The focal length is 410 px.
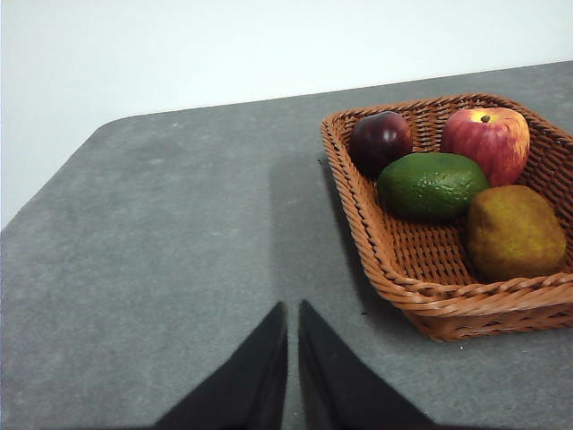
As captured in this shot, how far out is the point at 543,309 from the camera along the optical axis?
0.759ft

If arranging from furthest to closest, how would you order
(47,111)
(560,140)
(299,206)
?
(47,111), (299,206), (560,140)

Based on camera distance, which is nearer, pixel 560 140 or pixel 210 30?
pixel 560 140

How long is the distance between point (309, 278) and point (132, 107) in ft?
1.73

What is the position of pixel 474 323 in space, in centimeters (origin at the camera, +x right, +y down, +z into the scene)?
(10.5, 6.2, 23.6)

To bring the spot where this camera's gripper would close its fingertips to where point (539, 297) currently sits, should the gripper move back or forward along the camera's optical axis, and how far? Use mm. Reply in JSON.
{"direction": "forward", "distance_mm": 88}

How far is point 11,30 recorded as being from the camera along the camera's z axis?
0.62 metres

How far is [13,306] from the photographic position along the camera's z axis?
12.58 inches

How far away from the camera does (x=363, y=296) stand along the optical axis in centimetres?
29.0

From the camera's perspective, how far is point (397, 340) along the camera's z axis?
25.5 cm

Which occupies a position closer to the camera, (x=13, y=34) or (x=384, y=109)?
(x=384, y=109)

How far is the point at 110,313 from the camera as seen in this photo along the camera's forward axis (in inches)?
11.90

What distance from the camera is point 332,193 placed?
413 millimetres

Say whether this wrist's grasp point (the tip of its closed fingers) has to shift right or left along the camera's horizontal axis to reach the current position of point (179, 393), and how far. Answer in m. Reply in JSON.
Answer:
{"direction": "left", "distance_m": 0.068}

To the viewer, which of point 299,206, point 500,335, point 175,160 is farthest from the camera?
point 175,160

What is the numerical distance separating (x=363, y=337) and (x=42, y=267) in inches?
11.20

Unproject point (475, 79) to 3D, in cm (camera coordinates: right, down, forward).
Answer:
(30.4, -22.7, 68.1)

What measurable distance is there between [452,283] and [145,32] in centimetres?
59.1

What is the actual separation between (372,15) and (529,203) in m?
0.48

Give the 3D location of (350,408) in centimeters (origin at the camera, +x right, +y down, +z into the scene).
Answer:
(1.0, 3.3, 7.1)

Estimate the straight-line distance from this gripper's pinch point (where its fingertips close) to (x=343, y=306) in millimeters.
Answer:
168

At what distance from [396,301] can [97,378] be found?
0.624ft

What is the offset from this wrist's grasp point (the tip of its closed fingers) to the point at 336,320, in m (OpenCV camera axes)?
(0.028, 0.041, 0.151)

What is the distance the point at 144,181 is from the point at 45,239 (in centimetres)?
12.4

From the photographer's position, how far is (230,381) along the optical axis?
8.0cm

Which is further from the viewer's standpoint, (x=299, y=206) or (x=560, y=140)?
(x=299, y=206)

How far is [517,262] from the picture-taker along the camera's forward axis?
0.25 m
